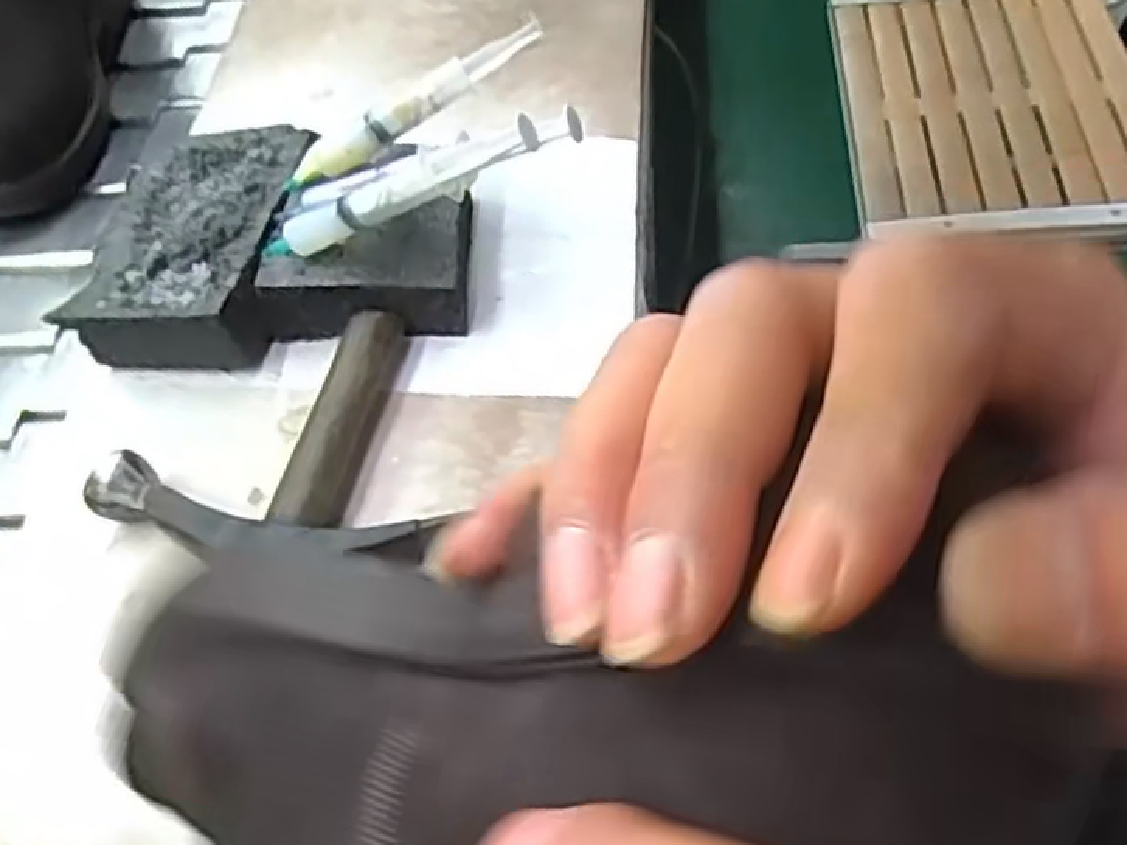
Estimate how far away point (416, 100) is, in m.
0.461
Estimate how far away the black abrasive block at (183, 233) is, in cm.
47.6
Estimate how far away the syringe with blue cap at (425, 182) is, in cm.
42.4
